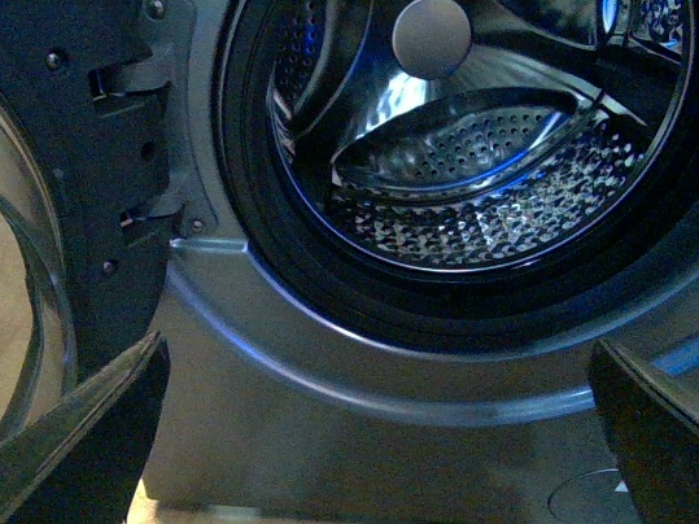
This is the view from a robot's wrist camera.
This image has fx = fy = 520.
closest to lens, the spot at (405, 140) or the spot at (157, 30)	the spot at (157, 30)
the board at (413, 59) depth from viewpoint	not in the image
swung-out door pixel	(56, 104)
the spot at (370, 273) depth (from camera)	47cm
